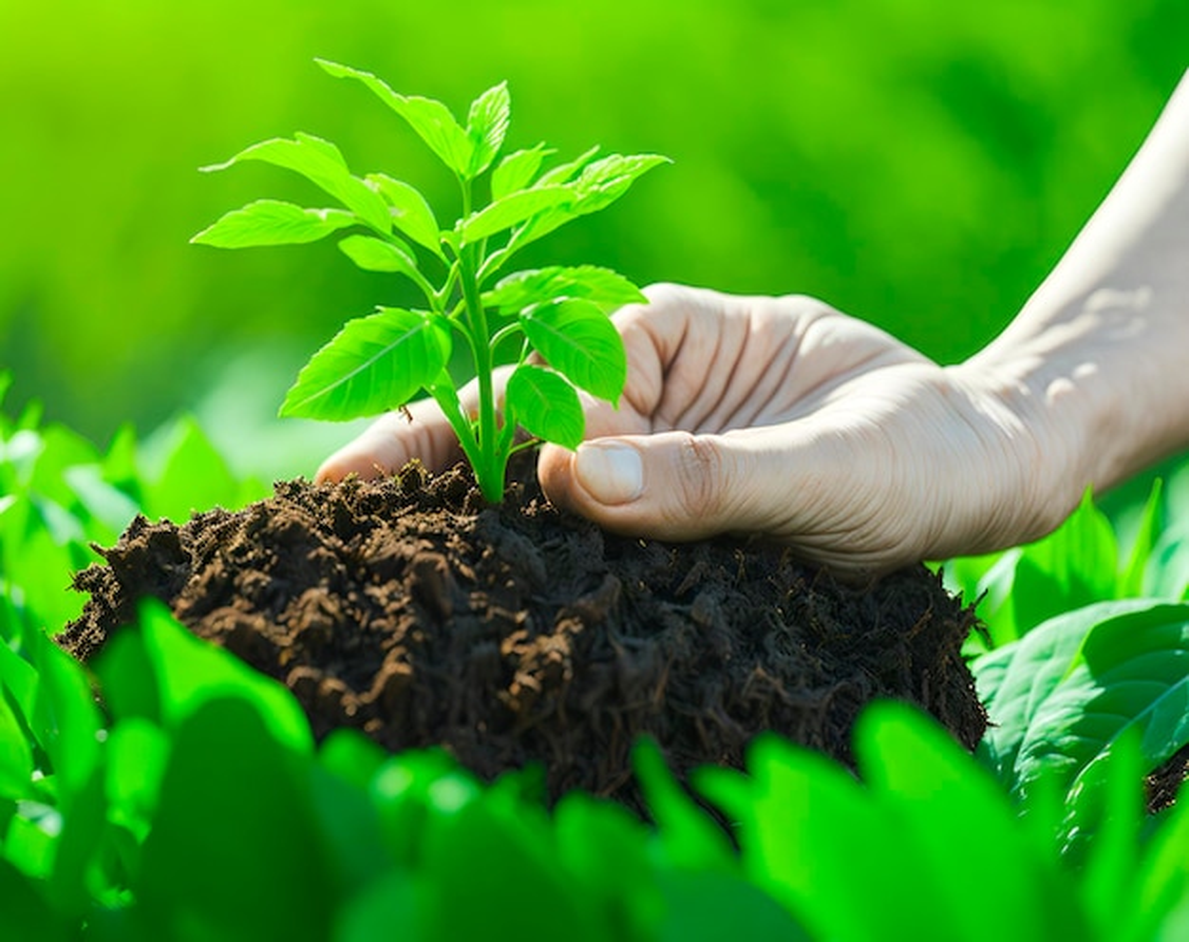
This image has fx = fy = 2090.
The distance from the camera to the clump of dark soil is 0.422m.
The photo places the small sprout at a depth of 0.451m.
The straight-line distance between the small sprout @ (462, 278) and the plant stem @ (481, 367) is 0.021m.
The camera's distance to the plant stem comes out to 0.460m.
